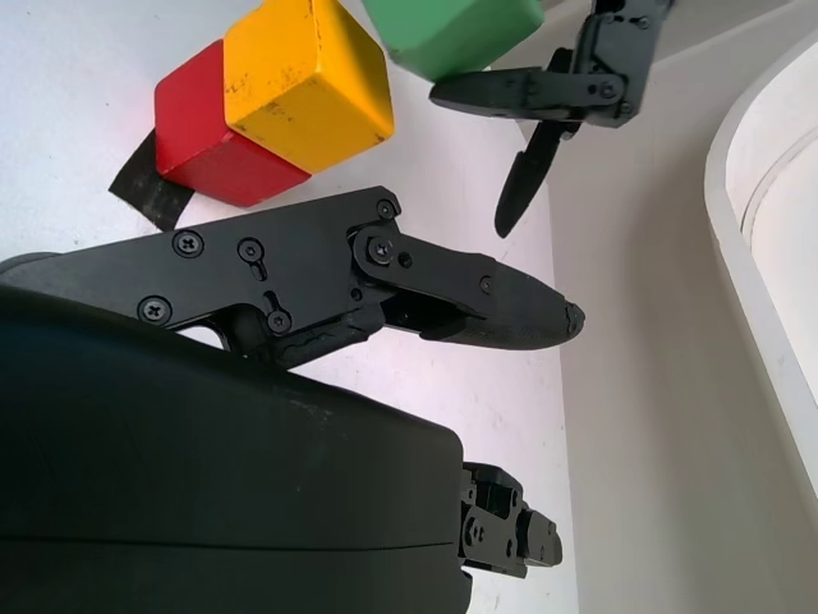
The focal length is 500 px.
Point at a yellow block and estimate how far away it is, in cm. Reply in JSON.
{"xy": [304, 70], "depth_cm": 17.6}
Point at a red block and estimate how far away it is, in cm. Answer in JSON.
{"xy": [202, 156], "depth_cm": 20.6}
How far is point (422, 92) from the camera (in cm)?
52.4
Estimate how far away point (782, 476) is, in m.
0.655
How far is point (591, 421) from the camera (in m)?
0.830
